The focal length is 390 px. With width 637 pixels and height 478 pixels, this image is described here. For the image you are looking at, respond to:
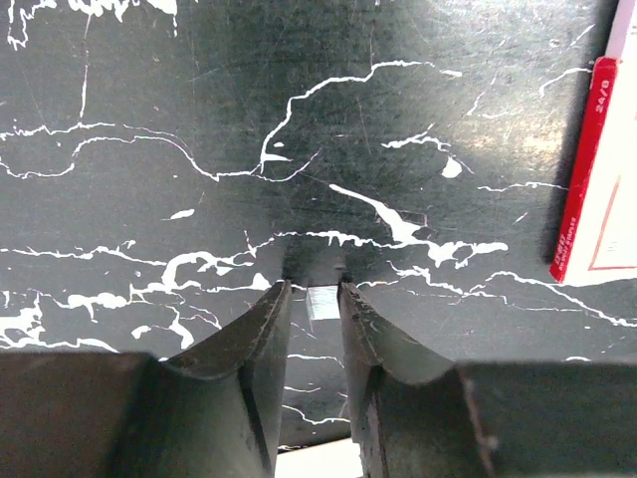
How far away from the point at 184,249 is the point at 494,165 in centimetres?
11.5

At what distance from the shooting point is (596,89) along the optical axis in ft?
0.341

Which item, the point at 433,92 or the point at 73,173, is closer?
the point at 433,92

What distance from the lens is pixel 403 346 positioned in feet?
0.284

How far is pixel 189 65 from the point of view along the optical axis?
0.117m

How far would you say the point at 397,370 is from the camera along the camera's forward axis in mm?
69

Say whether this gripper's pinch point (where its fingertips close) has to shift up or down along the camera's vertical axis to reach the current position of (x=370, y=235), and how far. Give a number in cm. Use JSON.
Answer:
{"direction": "up", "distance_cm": 2.2}

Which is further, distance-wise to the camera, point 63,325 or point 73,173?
point 63,325

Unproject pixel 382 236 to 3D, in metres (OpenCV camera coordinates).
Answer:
(0.022, -0.002, 0.138)

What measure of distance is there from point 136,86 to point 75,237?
70 mm

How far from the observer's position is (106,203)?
14.5 cm

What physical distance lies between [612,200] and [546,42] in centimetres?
4.9

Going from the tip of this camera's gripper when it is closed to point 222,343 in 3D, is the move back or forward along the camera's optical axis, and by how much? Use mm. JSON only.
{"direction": "back", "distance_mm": 62}

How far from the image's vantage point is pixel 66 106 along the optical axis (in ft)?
0.418

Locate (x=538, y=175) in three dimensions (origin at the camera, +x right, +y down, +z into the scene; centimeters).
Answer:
(6.9, -2.1, 12.1)

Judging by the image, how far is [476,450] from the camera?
0.104 ft

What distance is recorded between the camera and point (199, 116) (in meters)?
0.124

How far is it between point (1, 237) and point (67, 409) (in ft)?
0.560

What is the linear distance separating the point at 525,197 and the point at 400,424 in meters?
0.100

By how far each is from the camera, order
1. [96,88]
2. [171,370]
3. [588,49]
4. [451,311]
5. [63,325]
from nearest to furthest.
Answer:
[171,370] → [588,49] → [96,88] → [451,311] → [63,325]

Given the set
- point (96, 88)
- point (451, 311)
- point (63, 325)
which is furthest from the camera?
point (63, 325)

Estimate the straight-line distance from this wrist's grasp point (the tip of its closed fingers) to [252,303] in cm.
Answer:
2.9

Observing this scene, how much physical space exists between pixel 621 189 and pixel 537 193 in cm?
2.2

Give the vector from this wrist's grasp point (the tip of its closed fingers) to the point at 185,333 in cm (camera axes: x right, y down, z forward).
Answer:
(-5.9, 2.1, 2.5)

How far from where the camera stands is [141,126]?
12.8 cm

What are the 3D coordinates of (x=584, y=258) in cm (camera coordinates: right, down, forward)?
(8.4, 0.5, 12.1)
